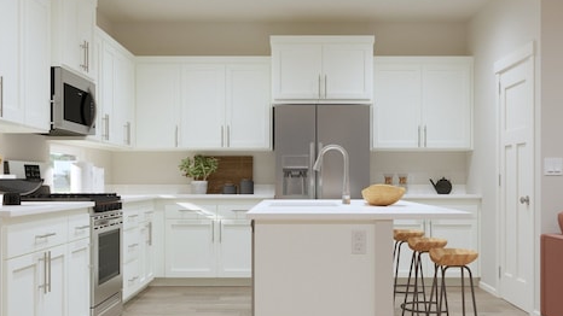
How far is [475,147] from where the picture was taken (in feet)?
18.5

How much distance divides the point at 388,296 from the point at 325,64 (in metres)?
3.48

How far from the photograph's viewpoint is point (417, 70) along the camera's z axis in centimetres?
577

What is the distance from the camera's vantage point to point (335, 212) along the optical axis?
2497 mm

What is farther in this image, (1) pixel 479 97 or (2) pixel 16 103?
(1) pixel 479 97

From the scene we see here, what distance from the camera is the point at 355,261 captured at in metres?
2.52

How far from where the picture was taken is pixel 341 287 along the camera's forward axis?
2.52 meters

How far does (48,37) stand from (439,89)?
3.82m

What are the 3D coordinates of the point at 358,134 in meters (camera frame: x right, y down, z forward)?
(0.78, -0.24, 5.47)

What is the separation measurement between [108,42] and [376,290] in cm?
361

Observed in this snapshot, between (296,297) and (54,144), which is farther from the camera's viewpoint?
(54,144)

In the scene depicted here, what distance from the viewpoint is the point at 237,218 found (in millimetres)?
5422

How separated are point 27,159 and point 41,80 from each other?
2.67ft

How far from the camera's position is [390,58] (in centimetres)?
577

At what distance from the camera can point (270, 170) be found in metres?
6.07

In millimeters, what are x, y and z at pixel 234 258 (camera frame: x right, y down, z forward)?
(-466, 1013, 5386)

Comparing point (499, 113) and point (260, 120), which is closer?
point (499, 113)

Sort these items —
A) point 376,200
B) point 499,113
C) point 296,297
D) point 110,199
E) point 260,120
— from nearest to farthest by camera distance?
point 296,297, point 376,200, point 110,199, point 499,113, point 260,120

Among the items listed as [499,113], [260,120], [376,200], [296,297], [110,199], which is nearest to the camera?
[296,297]

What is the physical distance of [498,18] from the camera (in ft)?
16.5

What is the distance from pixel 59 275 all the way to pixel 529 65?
3704 mm

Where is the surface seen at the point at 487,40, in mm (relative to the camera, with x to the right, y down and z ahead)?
(2035, -1161, 5342)

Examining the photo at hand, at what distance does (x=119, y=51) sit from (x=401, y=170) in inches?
127
